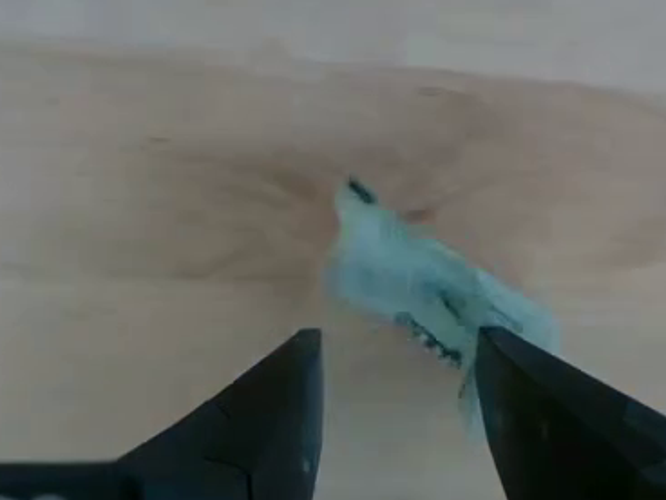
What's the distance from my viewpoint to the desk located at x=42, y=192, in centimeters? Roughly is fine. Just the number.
11
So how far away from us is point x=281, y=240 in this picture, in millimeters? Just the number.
117
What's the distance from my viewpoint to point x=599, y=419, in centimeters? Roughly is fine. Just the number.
7
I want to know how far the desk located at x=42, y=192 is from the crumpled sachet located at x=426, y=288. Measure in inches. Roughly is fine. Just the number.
3
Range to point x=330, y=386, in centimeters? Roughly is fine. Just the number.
12
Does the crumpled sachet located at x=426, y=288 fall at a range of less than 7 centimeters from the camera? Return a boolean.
False
